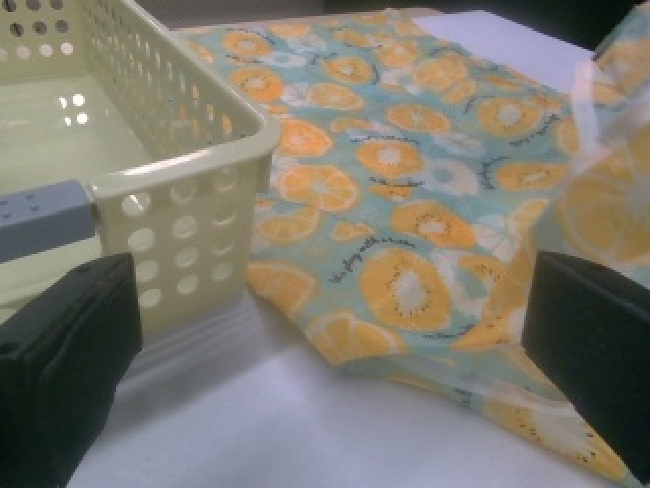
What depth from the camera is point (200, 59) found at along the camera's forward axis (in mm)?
184

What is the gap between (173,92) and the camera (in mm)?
207

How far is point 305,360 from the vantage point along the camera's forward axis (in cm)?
18.1

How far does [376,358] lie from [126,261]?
0.379 feet

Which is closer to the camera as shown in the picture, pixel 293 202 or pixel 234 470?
pixel 234 470

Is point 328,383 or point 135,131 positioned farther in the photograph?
point 135,131

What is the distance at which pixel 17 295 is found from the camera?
0.351 feet

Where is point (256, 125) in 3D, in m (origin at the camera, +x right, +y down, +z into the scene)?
(-0.024, -0.041, 0.151)

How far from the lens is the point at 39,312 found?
0.222 ft

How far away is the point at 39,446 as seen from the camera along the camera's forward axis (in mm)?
59

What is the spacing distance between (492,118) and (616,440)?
31.8 cm

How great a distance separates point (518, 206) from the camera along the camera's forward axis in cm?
26.3

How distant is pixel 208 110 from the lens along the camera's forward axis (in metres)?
0.181

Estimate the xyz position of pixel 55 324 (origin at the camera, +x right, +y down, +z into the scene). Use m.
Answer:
(-0.042, 0.012, 0.065)

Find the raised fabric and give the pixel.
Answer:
[640, 173]

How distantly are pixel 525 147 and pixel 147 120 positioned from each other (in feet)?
0.850

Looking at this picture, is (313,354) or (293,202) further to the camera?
(293,202)

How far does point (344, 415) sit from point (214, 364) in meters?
0.054
